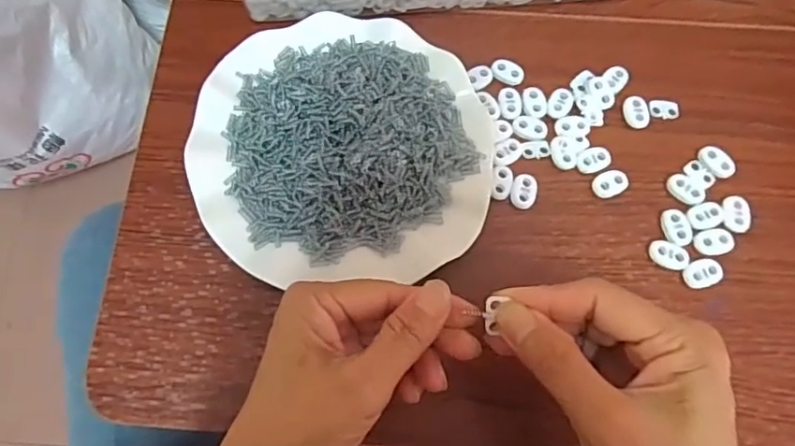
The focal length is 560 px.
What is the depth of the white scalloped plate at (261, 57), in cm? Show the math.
Edges: (184, 150), (494, 150)
Actual size ~ 19.9 cm
Apparent size = 494 - 184 = 310 px
Depth = focal length * actual size / apparent size = 560 * 19.9 / 310 = 35.9 cm
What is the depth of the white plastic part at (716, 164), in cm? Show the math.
Edges: (702, 147), (732, 175)
Actual size ~ 2.7 cm
Apparent size = sqrt((732 - 702)**2 + (175 - 147)**2) = 41 px
Depth = focal length * actual size / apparent size = 560 * 2.7 / 41 = 36.9 cm
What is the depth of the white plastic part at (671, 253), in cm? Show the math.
Edges: (648, 247), (690, 263)
Actual size ~ 2.7 cm
Apparent size = sqrt((690 - 648)**2 + (263 - 247)**2) = 45 px
Depth = focal length * actual size / apparent size = 560 * 2.7 / 45 = 33.6 cm
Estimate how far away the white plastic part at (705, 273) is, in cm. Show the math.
Edges: (681, 273), (723, 273)
Actual size ~ 2.6 cm
Apparent size = 723 - 681 = 42 px
Depth = focal length * actual size / apparent size = 560 * 2.6 / 42 = 34.7 cm
